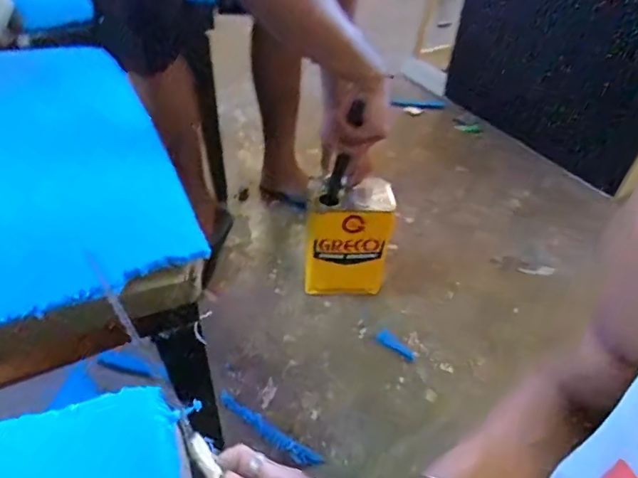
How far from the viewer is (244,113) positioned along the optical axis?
1451 mm

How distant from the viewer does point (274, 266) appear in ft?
3.311

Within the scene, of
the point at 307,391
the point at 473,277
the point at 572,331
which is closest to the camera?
the point at 307,391

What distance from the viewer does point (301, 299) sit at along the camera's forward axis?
3.200 ft

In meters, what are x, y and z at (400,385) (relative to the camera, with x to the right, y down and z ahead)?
(0.143, 0.257, 0.833)

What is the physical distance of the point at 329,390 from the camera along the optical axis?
816mm

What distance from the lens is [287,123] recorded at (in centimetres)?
115.4

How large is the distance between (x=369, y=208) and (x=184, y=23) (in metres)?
0.499

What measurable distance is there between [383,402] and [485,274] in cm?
39.3

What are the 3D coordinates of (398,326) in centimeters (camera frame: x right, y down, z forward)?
(15.4, 17.0, 92.2)

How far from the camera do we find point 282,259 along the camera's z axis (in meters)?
1.024

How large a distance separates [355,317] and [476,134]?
0.838m

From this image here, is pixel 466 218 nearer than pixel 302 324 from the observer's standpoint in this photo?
No

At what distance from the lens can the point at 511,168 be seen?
4.851 ft

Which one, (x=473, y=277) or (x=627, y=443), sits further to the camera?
(x=473, y=277)

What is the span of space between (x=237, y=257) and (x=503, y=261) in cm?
58.5

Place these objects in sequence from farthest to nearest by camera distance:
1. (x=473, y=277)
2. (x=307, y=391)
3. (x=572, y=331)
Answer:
(x=473, y=277) > (x=572, y=331) > (x=307, y=391)

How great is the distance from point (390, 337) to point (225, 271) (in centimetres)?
37.2

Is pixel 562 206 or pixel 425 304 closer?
pixel 425 304

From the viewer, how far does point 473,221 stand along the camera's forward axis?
3.750 feet

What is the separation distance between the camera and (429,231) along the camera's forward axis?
1.139 metres

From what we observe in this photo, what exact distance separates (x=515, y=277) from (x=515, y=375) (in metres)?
0.262

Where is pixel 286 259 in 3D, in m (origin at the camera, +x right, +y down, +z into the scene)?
(-0.070, 0.045, 1.024)
